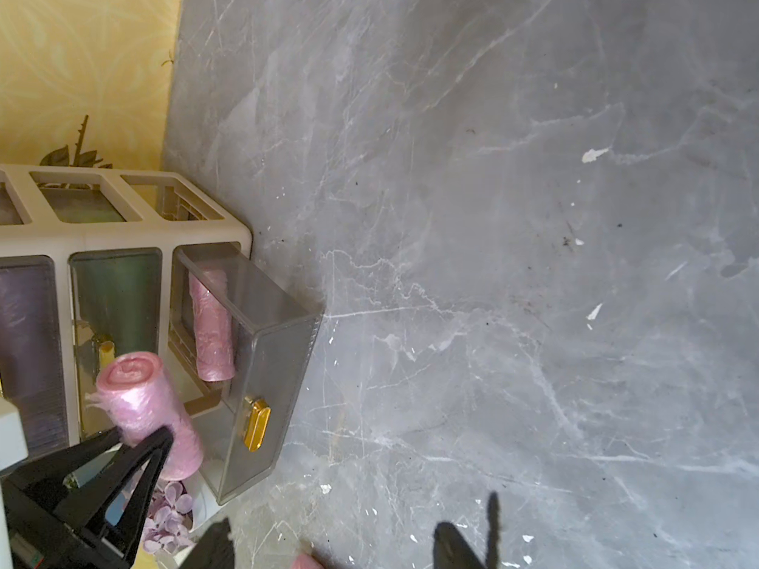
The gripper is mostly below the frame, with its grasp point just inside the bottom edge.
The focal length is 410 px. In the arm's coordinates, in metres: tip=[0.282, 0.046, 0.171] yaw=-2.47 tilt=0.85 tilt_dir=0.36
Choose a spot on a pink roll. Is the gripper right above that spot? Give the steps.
Pink roll: pixel (141, 404)
Where the gripper would land: (574, 367)
Gap right in the image ≈ -0.182 m
Gap up in the image ≈ -0.036 m
Image right, in the arm's axes = (cos(yaw), sin(yaw)) = (cos(-2.47), sin(-2.47)) = (-0.783, -0.622)
Image up, in the arm's axes = (-sin(yaw), cos(yaw)) = (0.622, -0.783)
Move = gap right × image right + gap up × image up = -0.182 × (-0.783, -0.622) + (-0.036) × (0.622, -0.783) = (0.120, 0.141) m
Target = tip + move = (0.282, 0.046) + (0.120, 0.141) = (0.402, 0.187) m
Distance to move = √(0.120² + 0.141²) = 0.185 m
Lined up (within 0.02 m)? 0.185 ≥ 0.02, so no
